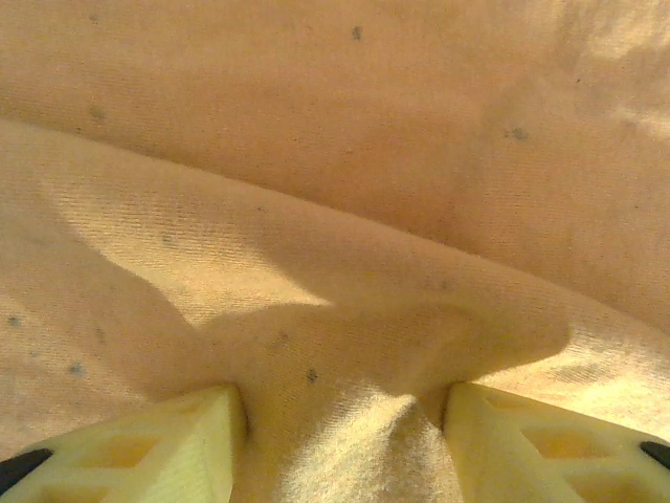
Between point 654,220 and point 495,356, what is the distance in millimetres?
42

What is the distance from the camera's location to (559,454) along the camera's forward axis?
0.233 feet

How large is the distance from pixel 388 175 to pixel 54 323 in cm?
7.5

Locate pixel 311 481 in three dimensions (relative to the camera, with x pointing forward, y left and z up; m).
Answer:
(0.089, 0.005, -0.050)

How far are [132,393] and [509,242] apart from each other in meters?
0.09

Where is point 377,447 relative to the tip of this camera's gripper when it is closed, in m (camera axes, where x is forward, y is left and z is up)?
(-0.003, -0.008, -0.009)

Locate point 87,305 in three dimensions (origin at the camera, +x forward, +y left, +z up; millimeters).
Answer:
(85, 52, -11)

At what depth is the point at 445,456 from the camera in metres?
0.09

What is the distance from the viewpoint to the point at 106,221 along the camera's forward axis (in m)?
0.08

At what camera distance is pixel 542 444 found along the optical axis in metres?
0.07

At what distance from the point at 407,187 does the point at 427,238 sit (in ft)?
0.04

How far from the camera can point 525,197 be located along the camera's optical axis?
8.1cm

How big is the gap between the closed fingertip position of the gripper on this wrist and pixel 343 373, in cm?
1.4

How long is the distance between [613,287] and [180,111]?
9.4 centimetres

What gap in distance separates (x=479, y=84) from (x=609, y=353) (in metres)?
0.06

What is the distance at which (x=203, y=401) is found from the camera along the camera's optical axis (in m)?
0.08

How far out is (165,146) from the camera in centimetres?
8.0

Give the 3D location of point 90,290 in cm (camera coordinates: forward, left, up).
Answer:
(8.5, 5.1, -0.8)

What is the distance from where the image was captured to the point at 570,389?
8.8 cm

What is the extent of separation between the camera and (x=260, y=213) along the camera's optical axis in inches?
3.03

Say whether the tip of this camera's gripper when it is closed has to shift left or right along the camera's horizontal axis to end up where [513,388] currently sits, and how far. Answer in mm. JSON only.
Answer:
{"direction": "right", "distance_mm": 37}
